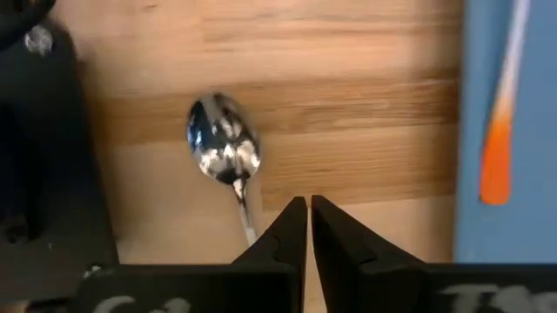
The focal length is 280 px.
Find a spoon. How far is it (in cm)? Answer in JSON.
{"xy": [224, 150], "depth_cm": 12.4}
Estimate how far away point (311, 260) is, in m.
0.166
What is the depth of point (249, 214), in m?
0.153
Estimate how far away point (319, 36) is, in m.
0.139
